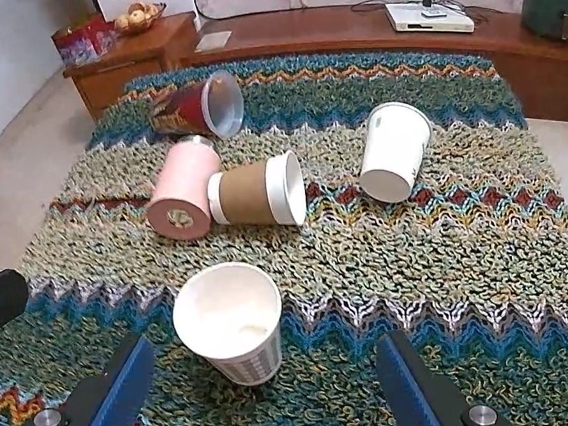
Vertical direction of the pink cup at pixel (181, 192) from the red patterned cup at pixel (200, 106) in the frame: down
From the white paper cup at pixel (229, 323), the spot where the red patterned cup at pixel (200, 106) is lies, in the camera's frame, 5.7 centimetres to the left, 21.6 centimetres up and 20.8 centimetres forward.
Considering only the image's vertical axis, the way the white paper cup at pixel (229, 323) lies from the brown-sleeved cup at pixel (256, 189) is down.
